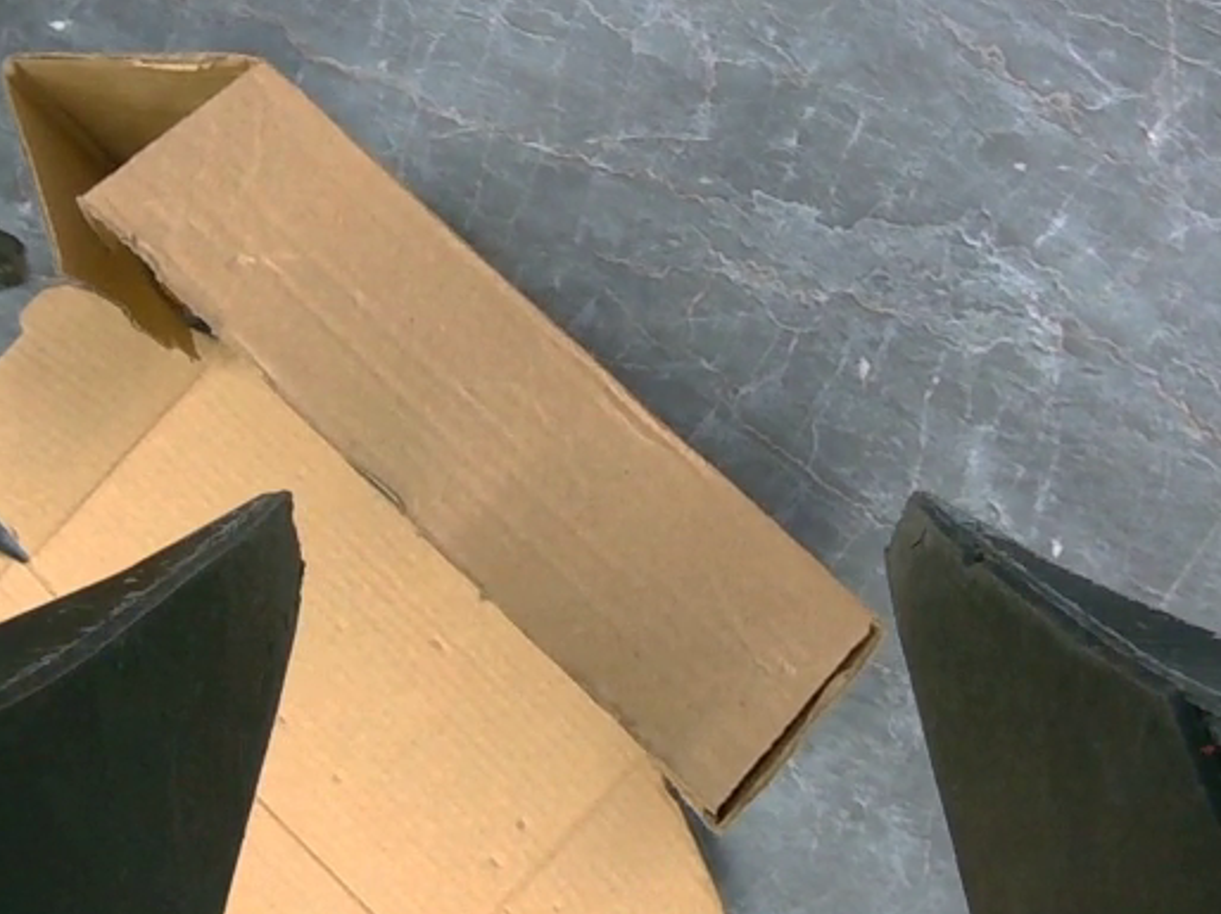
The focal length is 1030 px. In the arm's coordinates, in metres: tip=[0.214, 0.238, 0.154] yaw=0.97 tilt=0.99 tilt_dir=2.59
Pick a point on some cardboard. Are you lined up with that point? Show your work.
Cardboard: pixel (576, 642)
Where the gripper would land if it went straight down: (614, 509)
Gap right in the image ≈ -0.007 m
Gap up in the image ≈ -0.025 m
Image right, in the arm's axes = (cos(yaw), sin(yaw)) = (cos(0.97), sin(0.97)) = (0.565, 0.825)
Image up, in the arm's axes = (-sin(yaw), cos(yaw)) = (-0.825, 0.565)
Move = gap right × image right + gap up × image up = -0.007 × (0.565, 0.825) + (-0.025) × (-0.825, 0.565) = (0.017, -0.020) m
Target = tip + move = (0.214, 0.238) + (0.017, -0.020) = (0.231, 0.218) m
Length of the move = √(0.017² + (-0.020)²) = 0.026 m
Lined up (within 0.02 m)? 0.026 ≥ 0.02, so no
